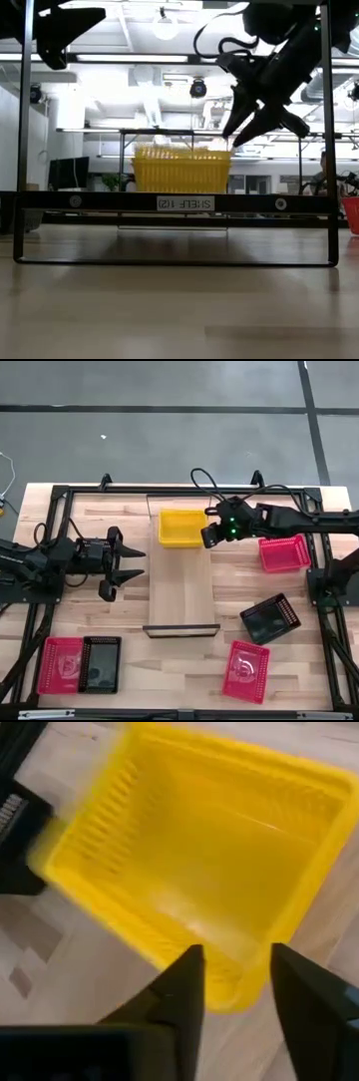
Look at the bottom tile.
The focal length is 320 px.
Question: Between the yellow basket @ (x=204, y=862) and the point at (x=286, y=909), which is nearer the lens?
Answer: the point at (x=286, y=909)

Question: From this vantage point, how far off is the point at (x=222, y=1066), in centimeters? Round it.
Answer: around 19 cm

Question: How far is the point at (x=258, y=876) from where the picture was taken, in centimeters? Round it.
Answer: around 21 cm

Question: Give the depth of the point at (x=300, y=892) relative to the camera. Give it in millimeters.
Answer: around 129 mm

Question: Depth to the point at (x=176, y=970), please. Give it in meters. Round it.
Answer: around 0.08 m

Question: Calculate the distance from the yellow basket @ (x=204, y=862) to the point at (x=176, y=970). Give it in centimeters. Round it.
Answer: around 15 cm

